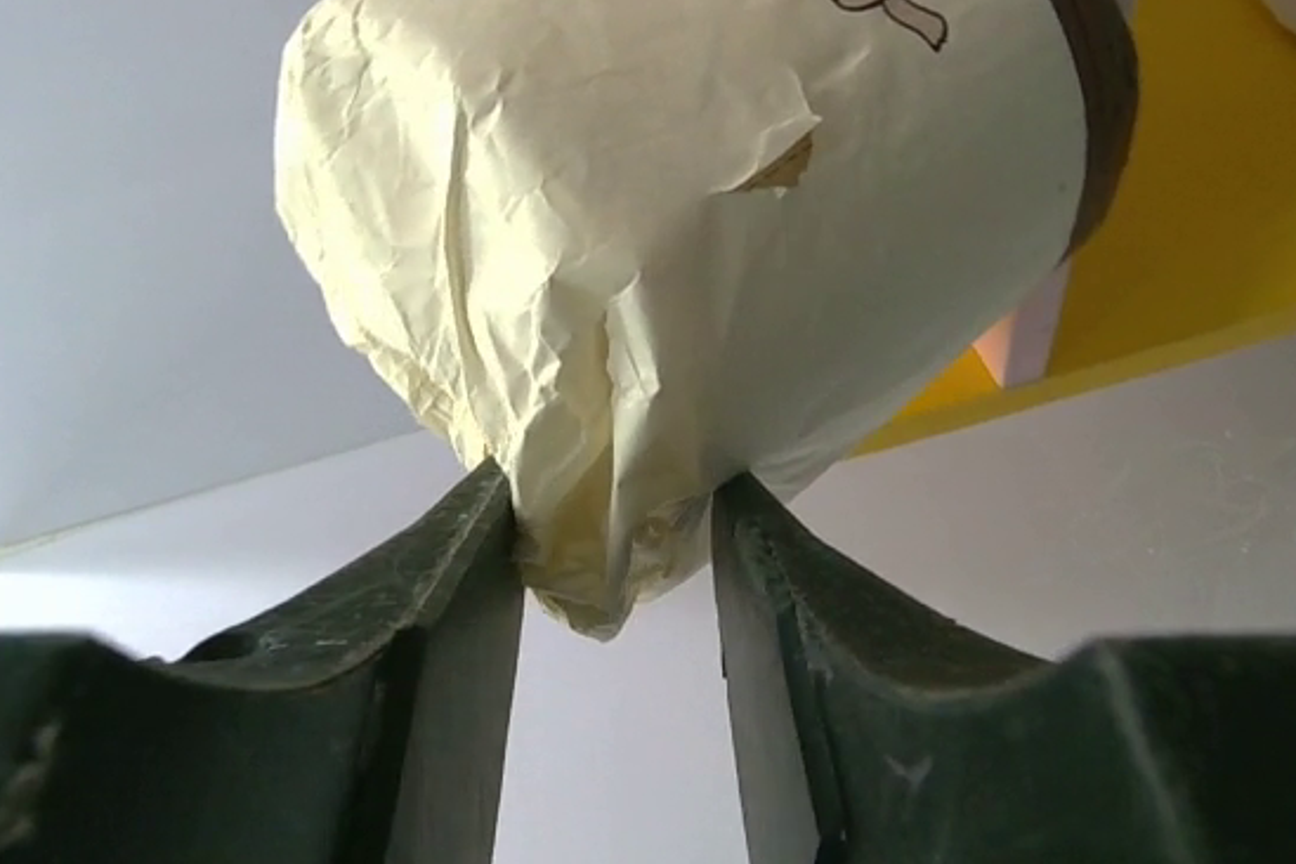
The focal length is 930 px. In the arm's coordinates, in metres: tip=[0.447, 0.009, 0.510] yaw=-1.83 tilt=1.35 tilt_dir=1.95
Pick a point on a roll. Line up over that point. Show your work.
Roll: pixel (695, 147)
Spot straight below the gripper: (872, 410)
Error right in the picture ≈ -0.038 m
Error up in the picture ≈ 0.041 m
Picture right, in the arm's axes = (cos(yaw), sin(yaw)) = (cos(-1.83), sin(-1.83)) = (-0.256, -0.967)
Picture up, in the arm's axes = (-sin(yaw), cos(yaw)) = (0.967, -0.256)
Move = error right × picture right + error up × picture up = -0.038 × (-0.256, -0.967) + 0.041 × (0.967, -0.256) = (0.049, 0.026) m
Target = tip + move = (0.447, 0.009) + (0.049, 0.026) = (0.496, 0.035) m
Length of the move = √(0.049² + 0.026²) = 0.055 m
Lined up before moving (within 0.02 m)? 0.055 ≥ 0.02, so no
